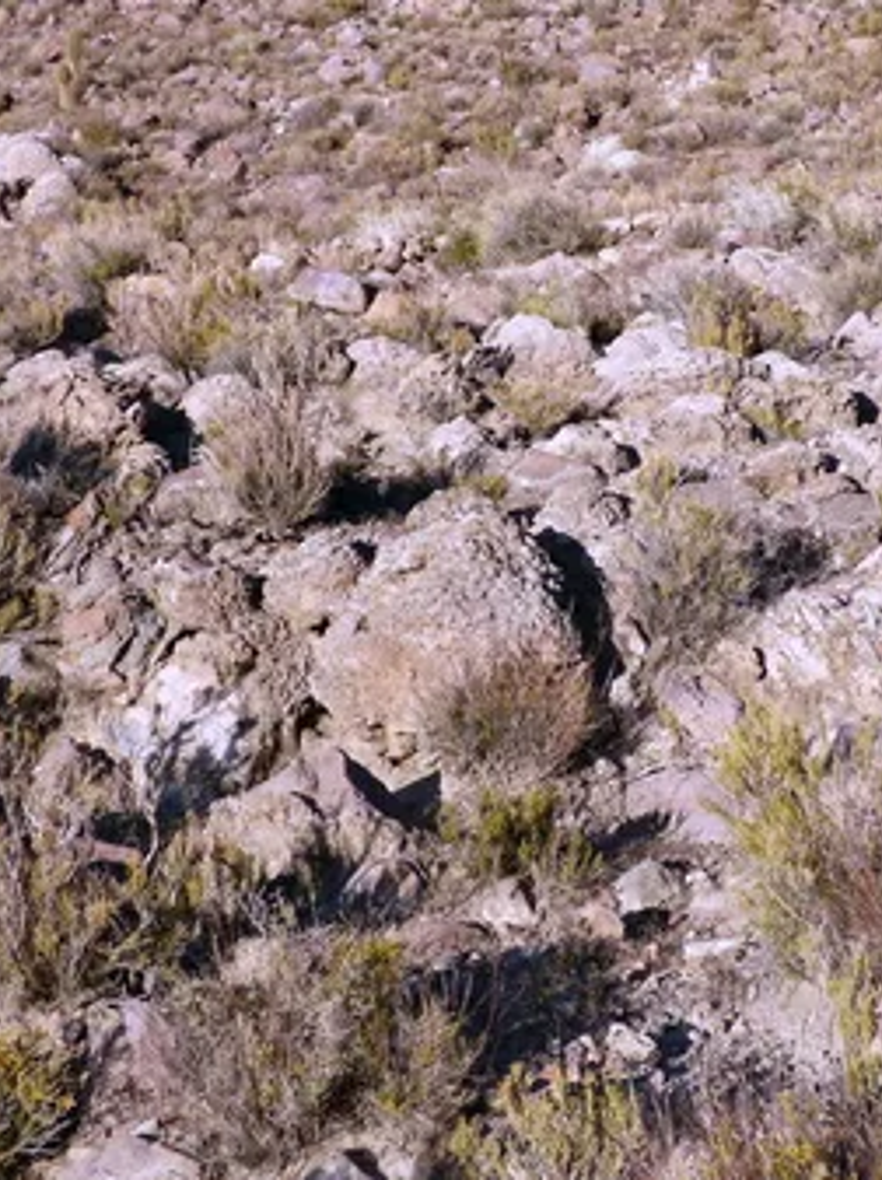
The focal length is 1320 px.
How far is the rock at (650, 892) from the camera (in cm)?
359.8
